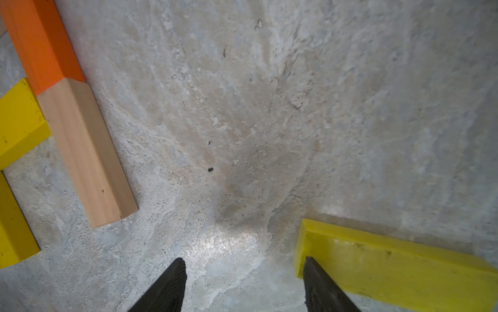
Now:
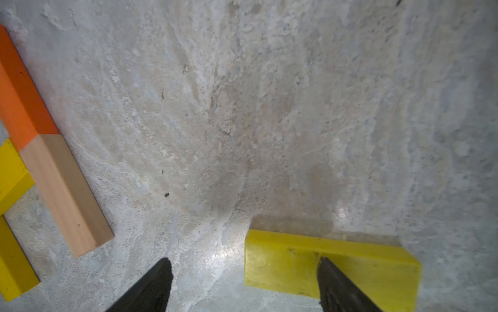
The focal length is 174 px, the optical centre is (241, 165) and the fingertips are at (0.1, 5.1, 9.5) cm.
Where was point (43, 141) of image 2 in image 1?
[70, 87]
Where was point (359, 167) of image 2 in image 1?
[445, 164]
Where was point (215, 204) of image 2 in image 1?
[268, 186]
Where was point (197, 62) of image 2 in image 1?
[275, 18]
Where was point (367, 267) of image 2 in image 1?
[445, 273]
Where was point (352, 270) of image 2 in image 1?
[427, 274]
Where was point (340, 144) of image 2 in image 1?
[430, 136]
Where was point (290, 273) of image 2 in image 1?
[352, 270]
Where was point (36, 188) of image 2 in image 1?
[48, 144]
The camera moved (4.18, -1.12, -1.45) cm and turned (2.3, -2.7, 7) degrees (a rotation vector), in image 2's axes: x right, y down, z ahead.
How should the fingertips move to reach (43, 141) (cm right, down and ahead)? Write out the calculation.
In image 1: (70, 87)
Lens distortion: small
With the camera's turn undone = (70, 87) rotated by (-2.3, 2.7, -7) degrees = (80, 118)
Shift in x = 80 - 43 = 37 px
Pixels from centre = 80 - 241 = -161 px
Depth = (focal length × move right - pixels from centre × move ahead) / shift = (174 × 4.18 - (-161) × (-1.45)) / 37 = (727.32 - 233.45) / 37 = 493.87 / 37 = 13.3 cm
Right of the camera = (x - centre x) × depth / focal length = (43 - 241) × 13.3 / 174 = -15.1 cm
Down from the camera = (y - centre y) × depth / focal length = (141 - 165) × 13.3 / 174 = -1.8 cm
Offset = (right, down, depth) - fingertips = (-15.1, -1.8, 13.3) - (0.1, 5.1, 9.5) = (-15.2, -6.9, 3.8) cm
Is that point where the fingertips would close? no
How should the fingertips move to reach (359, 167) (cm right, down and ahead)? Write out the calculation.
In image 1: (445, 164)
Lens distortion: small
With the camera's turn undone = (445, 164) rotated by (-2.3, 2.7, -7) degrees = (464, 144)
Shift in x = 464 - 359 = 105 px
Pixels from centre = 464 - 241 = 223 px
Depth = (focal length × move right - pixels from centre × move ahead) / shift = (174 × 4.18 - 223 × (-1.45)) / 105 = (727.32 - (-323.35)) / 105 = 1050.67 / 105 = 10.0 cm
Right of the camera = (x - centre x) × depth / focal length = (359 - 241) × 10.0 / 174 = 6.8 cm
Down from the camera = (y - centre y) × depth / focal length = (167 - 165) × 10.0 / 174 = 0.1 cm
Offset = (right, down, depth) - fingertips = (6.8, 0.1, 10.0) - (0.1, 5.1, 9.5) = (6.7, -5.0, 0.5) cm
Is that point where the fingertips would close? no
